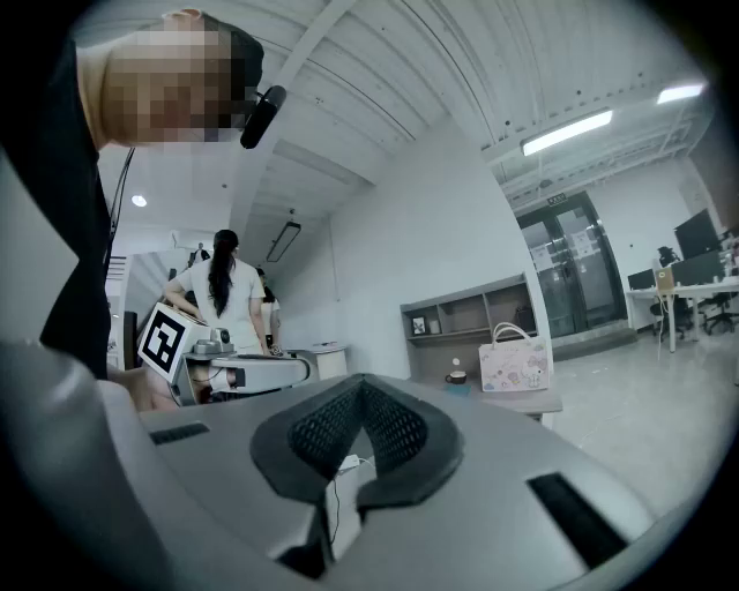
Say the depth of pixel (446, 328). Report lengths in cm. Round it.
113

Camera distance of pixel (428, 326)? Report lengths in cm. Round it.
127

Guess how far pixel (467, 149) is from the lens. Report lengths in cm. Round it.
107

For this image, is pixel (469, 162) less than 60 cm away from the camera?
no

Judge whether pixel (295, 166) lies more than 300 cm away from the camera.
no

